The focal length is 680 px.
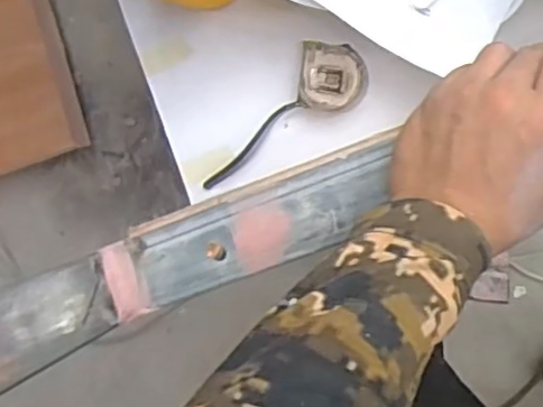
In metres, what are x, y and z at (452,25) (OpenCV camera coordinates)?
(0.148, -0.146, 0.530)

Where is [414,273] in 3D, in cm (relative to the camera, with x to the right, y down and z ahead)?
(6.9, 3.3, 32.8)

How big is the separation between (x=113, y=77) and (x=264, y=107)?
753 mm

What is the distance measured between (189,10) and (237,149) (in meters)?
0.137

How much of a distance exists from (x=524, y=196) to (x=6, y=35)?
122.1 centimetres

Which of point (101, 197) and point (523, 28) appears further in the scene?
point (101, 197)

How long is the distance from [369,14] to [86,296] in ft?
0.952

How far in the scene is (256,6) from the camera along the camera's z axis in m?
0.645

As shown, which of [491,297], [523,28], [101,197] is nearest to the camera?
[523,28]

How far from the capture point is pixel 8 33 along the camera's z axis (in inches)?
52.93

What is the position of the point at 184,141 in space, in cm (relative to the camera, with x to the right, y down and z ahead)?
(-8.1, -6.1, 67.3)

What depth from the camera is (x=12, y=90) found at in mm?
1380

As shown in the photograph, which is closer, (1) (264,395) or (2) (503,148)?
(1) (264,395)

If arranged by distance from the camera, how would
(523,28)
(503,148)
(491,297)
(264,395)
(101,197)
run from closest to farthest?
(264,395) < (503,148) < (523,28) < (491,297) < (101,197)

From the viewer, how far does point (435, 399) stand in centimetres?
72.3

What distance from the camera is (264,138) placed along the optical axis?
2.117 feet

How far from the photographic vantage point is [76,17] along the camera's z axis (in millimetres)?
1310

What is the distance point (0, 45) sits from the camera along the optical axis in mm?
1342

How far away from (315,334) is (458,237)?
0.095 m

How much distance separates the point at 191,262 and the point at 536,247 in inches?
33.34

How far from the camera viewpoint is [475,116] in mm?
345

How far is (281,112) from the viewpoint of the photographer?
63.9 cm

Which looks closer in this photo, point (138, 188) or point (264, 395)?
point (264, 395)
